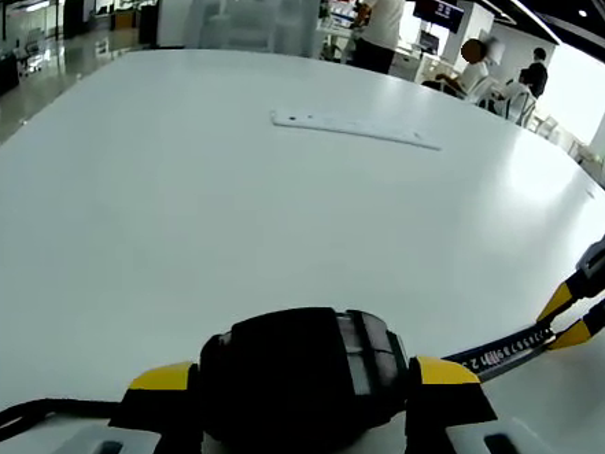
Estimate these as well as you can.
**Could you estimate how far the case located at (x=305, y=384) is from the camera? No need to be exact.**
Around 3 inches.

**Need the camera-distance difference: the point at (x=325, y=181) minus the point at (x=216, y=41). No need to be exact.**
Around -22 inches.

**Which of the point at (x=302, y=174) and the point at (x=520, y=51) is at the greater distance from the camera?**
The point at (x=520, y=51).

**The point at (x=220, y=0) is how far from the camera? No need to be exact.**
Around 31 inches.

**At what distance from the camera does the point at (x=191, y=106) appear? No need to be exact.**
Around 15 inches.

